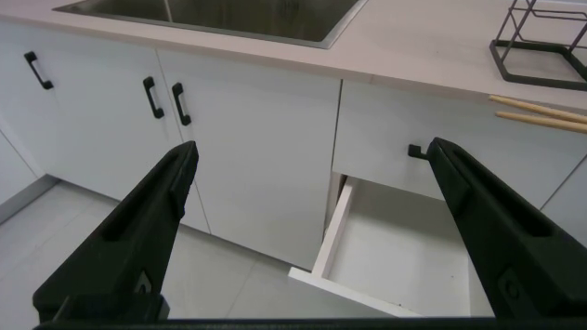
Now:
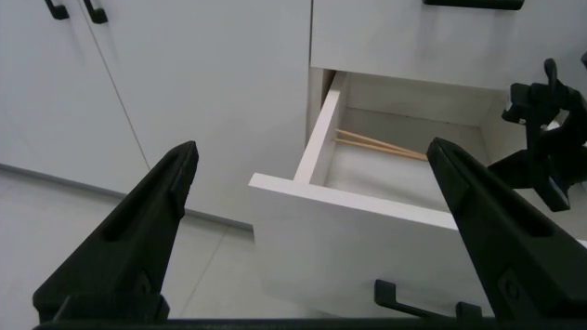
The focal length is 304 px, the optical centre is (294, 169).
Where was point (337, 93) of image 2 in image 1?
[350, 188]
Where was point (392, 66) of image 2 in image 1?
[389, 180]
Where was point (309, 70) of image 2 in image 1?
[331, 171]
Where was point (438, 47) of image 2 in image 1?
[421, 175]
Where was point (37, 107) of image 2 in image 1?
[125, 161]
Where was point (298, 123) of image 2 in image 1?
[321, 201]
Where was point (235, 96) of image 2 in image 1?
[276, 179]
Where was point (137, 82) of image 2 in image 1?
[206, 159]
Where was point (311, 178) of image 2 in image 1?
[327, 263]
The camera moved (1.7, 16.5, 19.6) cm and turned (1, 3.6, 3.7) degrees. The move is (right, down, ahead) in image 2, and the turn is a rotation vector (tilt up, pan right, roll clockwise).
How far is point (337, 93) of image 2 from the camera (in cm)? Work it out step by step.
In image 1: (350, 188)
Lens distortion: small
Corrected for the turn = (350, 188) rotated by (-1, -3.6, -3.7) degrees = (332, 190)
Parallax in y = 190 - 93 = 97 px
Pixels from centre = 190 - 169 = 21 px
Depth = (focal length · move down - pixels from centre · move ahead) / parallax = (304 · 16.5 - 21 · 19.6) / 97 = (5016 - 411.6) / 97 = 4604.4 / 97 = 47.5 cm
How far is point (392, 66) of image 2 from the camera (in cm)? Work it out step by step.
In image 1: (389, 180)
Lens distortion: small
Corrected for the turn = (389, 180) rotated by (-1, -3.6, -3.7) degrees = (369, 180)
Parallax in y = 180 - 66 = 114 px
Pixels from centre = 180 - 169 = 11 px
Depth = (focal length · move down - pixels from centre · move ahead) / parallax = (304 · 16.5 - 11 · 19.6) / 114 = (5016 - 215.6) / 114 = 4800.4 / 114 = 42.1 cm
